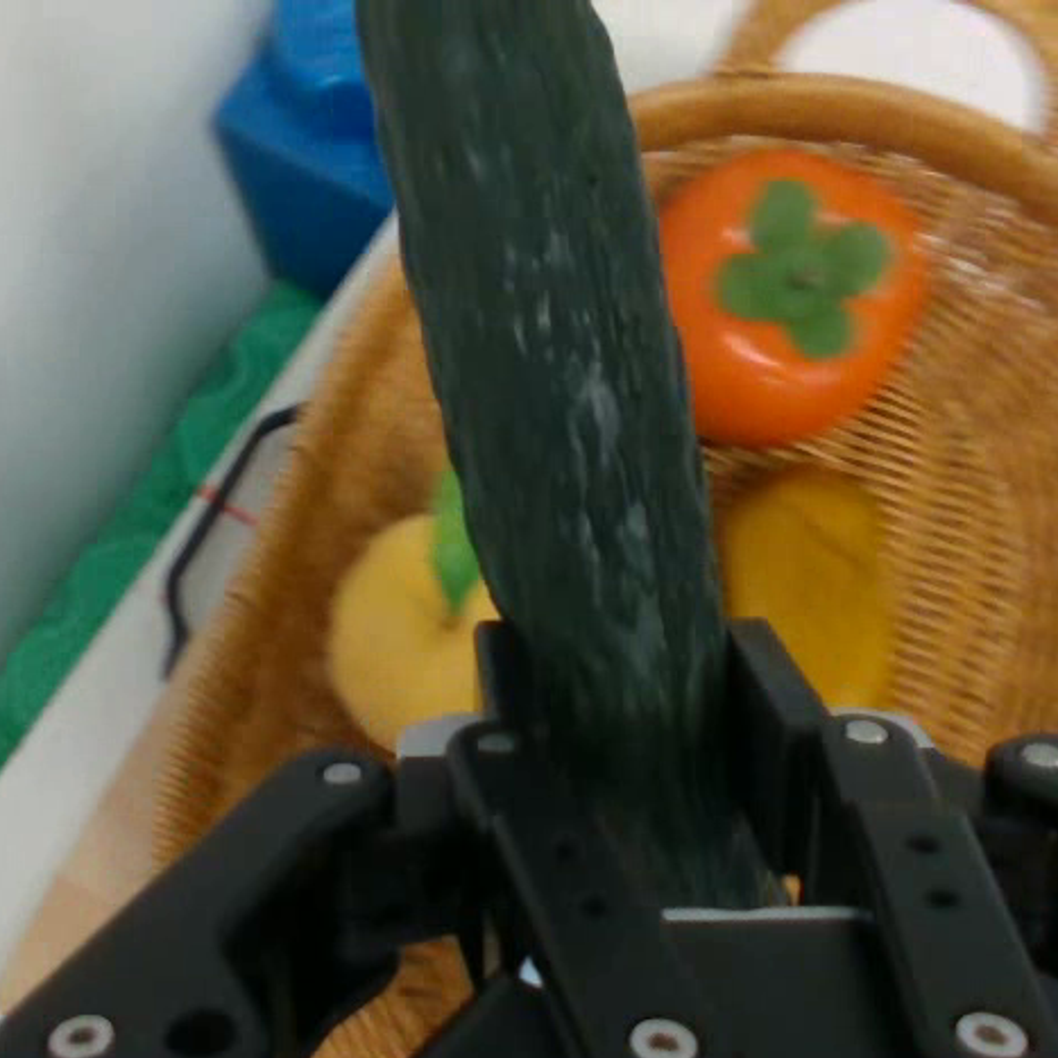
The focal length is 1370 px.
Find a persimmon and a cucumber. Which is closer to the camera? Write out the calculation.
Persimmon: at (798, 293), depth ≈ 40.3 cm
Cucumber: at (553, 431), depth ≈ 16.7 cm
Compare the depths: 16.7 < 40.3
Answer: cucumber
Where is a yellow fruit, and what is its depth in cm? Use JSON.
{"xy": [402, 624], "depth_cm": 37.6}
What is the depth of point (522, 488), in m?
0.170
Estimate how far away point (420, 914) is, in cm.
14.6
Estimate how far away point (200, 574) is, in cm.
49.3
